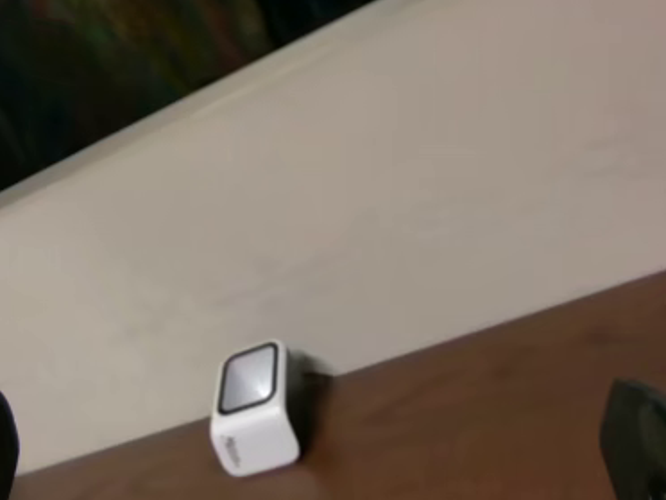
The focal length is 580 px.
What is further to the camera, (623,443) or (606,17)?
(606,17)

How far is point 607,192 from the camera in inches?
23.79

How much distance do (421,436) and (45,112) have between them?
1.903 ft

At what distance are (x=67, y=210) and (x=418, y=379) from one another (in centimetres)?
45.6

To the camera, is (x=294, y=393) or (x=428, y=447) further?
(x=294, y=393)

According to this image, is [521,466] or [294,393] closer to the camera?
[521,466]

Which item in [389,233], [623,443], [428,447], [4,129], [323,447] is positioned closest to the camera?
[623,443]

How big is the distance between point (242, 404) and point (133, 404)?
24.8 cm

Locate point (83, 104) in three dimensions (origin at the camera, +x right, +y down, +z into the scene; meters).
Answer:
(-0.311, -0.180, 0.696)

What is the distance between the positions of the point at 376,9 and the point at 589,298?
374 mm

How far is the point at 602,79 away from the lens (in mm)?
570

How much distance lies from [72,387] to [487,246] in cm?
57.1

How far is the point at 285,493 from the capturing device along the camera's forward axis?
21.92 inches

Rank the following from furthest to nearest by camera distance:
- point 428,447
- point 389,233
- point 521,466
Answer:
point 389,233
point 428,447
point 521,466

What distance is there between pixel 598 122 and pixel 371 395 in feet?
1.20

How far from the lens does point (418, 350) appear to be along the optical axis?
0.69m

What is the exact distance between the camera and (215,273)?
2.261 ft

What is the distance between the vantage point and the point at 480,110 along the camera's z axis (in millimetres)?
592

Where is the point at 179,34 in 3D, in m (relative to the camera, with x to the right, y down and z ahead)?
(-0.183, -0.256, 0.671)

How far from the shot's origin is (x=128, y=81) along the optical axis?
0.69 metres

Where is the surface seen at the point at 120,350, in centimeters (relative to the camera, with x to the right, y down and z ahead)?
(-27.6, 13.0, 74.4)

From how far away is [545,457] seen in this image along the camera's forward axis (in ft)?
1.53

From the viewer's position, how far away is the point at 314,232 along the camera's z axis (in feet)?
2.15
